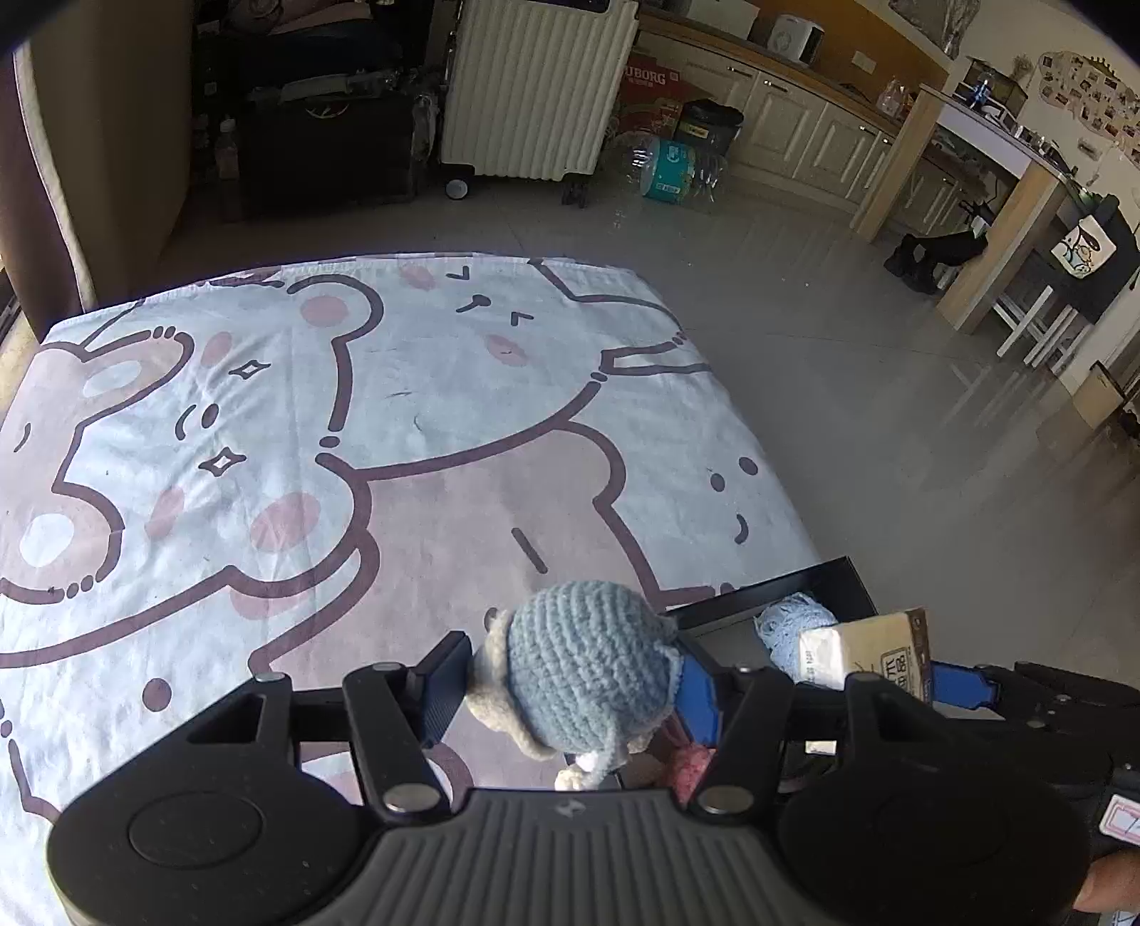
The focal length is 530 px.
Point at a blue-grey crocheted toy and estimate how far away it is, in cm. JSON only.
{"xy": [588, 667], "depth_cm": 12.2}
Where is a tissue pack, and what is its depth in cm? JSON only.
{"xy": [866, 645], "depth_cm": 18.5}
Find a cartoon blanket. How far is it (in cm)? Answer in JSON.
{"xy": [300, 442], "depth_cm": 34.2}
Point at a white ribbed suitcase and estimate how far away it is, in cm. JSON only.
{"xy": [535, 86], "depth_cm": 80.4}
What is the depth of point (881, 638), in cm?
18.8
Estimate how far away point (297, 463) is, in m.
0.332
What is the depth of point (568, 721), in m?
0.121
